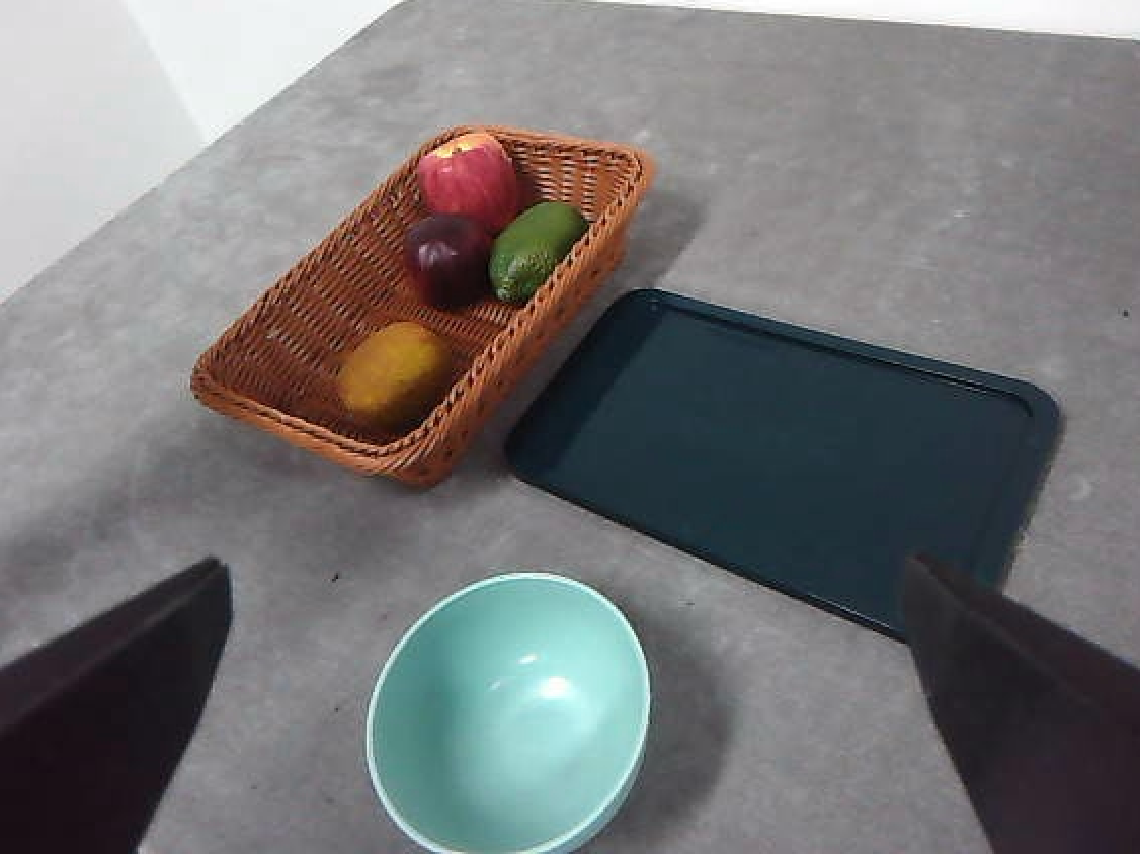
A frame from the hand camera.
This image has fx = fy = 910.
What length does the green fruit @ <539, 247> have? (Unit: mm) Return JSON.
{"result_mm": 77}
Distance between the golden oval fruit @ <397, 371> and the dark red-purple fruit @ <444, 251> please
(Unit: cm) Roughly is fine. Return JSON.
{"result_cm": 10}
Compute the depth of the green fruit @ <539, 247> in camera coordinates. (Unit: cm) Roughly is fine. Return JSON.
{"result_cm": 58}
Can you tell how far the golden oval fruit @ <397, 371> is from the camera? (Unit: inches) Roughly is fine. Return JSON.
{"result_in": 21}
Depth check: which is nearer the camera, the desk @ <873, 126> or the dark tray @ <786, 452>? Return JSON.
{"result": "dark tray"}
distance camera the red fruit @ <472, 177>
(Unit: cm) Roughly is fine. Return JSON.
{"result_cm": 62}
